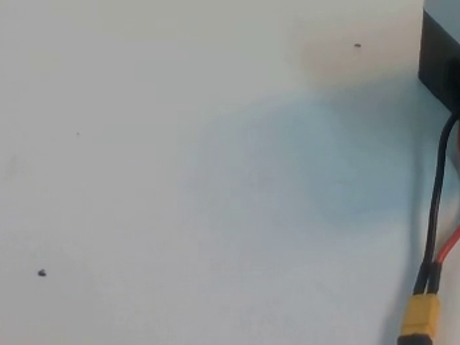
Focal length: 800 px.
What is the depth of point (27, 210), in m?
0.297
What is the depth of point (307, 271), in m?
0.274
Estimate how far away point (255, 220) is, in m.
0.291
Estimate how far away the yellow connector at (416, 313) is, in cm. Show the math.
Physical span: about 1.1 cm
Edge pixels: (404, 312), (438, 317)
Span in pixels = sqrt((438 - 404)^2 + (317 - 312)^2) = 34 px
Distance from the camera = focal length * physical span / span in pixels = 800 * 1.1 / 34 = 25.9 cm
